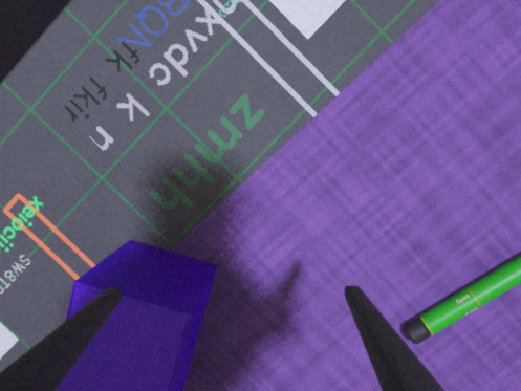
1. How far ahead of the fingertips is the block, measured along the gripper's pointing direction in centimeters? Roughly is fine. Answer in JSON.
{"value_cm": 2}
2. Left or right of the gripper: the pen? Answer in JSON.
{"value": "right"}
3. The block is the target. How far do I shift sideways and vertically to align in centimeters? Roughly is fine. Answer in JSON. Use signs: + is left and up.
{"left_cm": 3, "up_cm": -2}
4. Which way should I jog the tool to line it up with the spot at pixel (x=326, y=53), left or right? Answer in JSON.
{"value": "right"}
